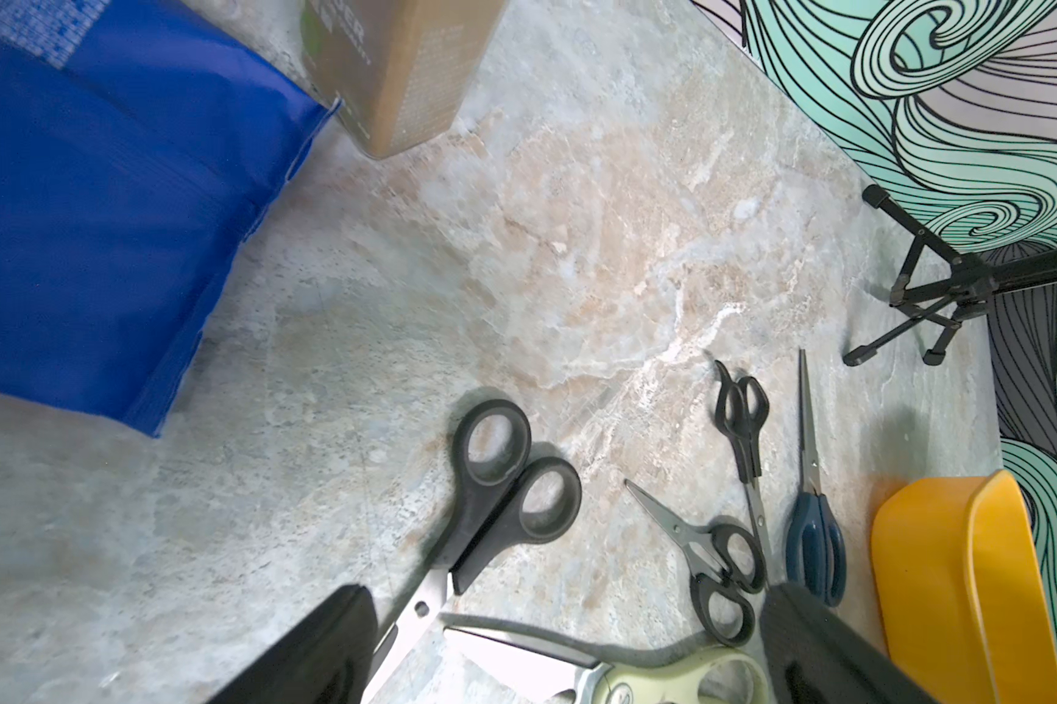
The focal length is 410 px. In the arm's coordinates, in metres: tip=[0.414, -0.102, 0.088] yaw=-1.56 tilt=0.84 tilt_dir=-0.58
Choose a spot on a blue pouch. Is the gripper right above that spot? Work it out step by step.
Blue pouch: pixel (152, 130)
Going straight down, the gripper lands at: (467, 550)
Error right in the image ≈ -0.098 m
Error up in the image ≈ 0.112 m
Image right, in the arm's axes = (cos(yaw), sin(yaw)) = (cos(-1.56), sin(-1.56)) = (0.011, -1.000)
Image up, in the arm's axes = (-sin(yaw), cos(yaw)) = (1.000, 0.011)
Move = error right × image right + error up × image up = -0.098 × (0.011, -1.000) + 0.112 × (1.000, 0.011) = (0.111, 0.099) m
Goal = tip + move = (0.414, -0.102) + (0.111, 0.099) = (0.525, -0.003) m
Length of the move = √(0.111² + 0.099²) = 0.149 m
Lined up (within 0.02 m)? 0.149 ≥ 0.02, so no
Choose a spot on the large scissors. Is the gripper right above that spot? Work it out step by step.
Large scissors: pixel (493, 524)
Going straight down, the gripper lands at: (467, 550)
Error right in the image ≈ 0.010 m
Error up in the image ≈ 0.008 m
Image right, in the arm's axes = (cos(yaw), sin(yaw)) = (cos(-1.56), sin(-1.56)) = (0.011, -1.000)
Image up, in the arm's axes = (-sin(yaw), cos(yaw)) = (1.000, 0.011)
Move = error right × image right + error up × image up = 0.010 × (0.011, -1.000) + 0.008 × (1.000, 0.011) = (0.008, -0.010) m
Goal = tip + move = (0.414, -0.102) + (0.008, -0.010) = (0.422, -0.112) m
Length of the move = √(0.008² + (-0.010)²) = 0.013 m
Lined up (within 0.02 m)? 0.013 < 0.02, so yes
